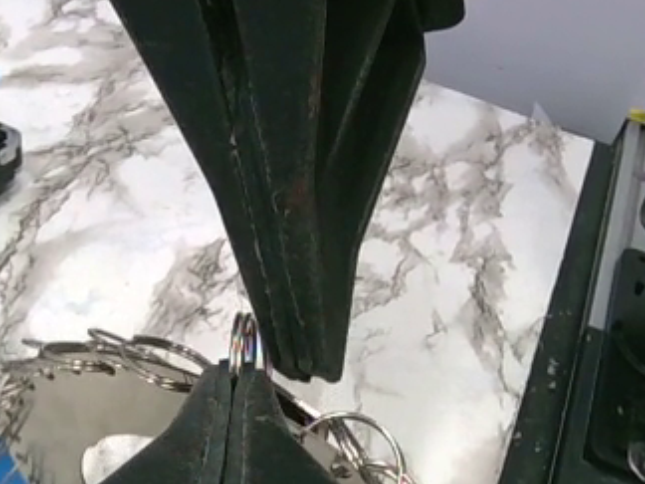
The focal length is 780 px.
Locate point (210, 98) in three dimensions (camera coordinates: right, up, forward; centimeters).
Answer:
(-1.9, 2.4, 13.1)

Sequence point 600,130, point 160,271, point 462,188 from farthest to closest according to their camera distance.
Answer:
point 600,130
point 462,188
point 160,271

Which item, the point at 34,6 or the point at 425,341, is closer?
the point at 425,341

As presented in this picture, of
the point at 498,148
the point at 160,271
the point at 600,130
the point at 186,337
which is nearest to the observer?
the point at 186,337

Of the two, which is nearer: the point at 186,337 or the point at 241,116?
the point at 241,116

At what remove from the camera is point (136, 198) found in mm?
519

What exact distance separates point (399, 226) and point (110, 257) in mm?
201

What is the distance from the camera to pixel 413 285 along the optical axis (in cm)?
50.7

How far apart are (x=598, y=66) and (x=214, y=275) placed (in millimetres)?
426

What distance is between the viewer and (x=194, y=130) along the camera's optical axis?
135 millimetres

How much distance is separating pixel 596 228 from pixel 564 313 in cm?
10.7

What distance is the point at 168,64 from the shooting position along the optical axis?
0.13 m

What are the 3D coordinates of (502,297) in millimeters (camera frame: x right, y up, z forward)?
(117, -37, 516)

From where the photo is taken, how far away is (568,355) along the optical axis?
1.616 ft

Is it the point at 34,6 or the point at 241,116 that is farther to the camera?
the point at 34,6

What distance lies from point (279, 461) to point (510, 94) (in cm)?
70.3

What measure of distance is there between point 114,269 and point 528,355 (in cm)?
25.7

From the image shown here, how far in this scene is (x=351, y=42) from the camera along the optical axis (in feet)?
0.49

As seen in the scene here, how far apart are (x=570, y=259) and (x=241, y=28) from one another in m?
0.48

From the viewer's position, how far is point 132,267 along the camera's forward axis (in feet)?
1.54

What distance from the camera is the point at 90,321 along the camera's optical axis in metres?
0.43

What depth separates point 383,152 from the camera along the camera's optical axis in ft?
0.56

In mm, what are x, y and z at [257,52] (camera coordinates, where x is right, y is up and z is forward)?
(-10, 30, 125)
